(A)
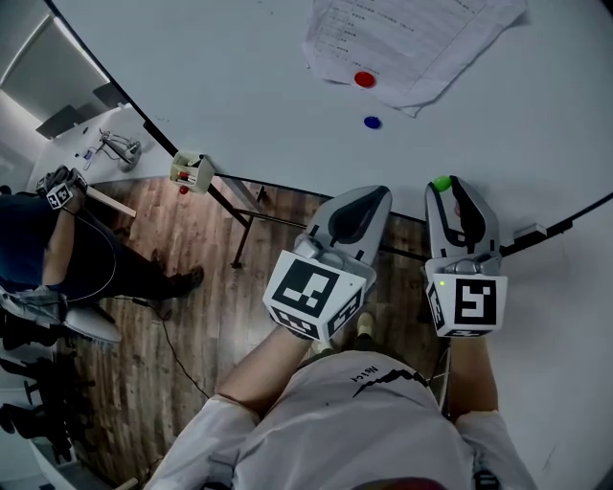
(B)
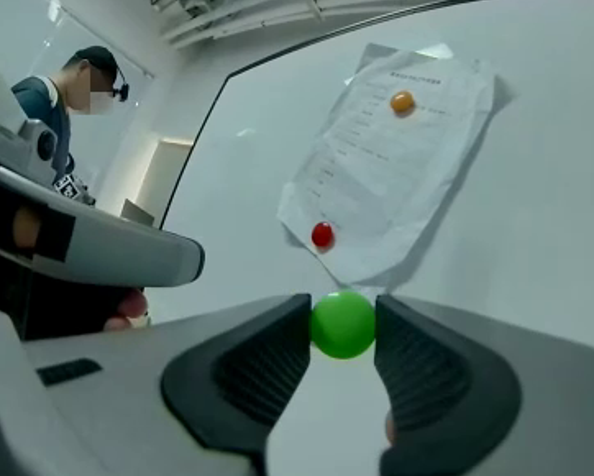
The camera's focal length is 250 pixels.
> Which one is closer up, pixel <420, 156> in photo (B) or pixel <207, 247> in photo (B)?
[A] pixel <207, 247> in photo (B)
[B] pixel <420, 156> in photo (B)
B
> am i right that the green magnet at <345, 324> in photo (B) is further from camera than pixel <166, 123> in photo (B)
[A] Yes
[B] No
B
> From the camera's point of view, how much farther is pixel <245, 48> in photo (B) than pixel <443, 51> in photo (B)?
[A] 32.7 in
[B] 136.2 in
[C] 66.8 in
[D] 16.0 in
C
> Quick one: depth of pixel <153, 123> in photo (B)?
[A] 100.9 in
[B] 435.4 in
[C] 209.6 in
A
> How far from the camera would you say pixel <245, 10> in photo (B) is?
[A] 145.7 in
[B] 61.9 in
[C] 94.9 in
B
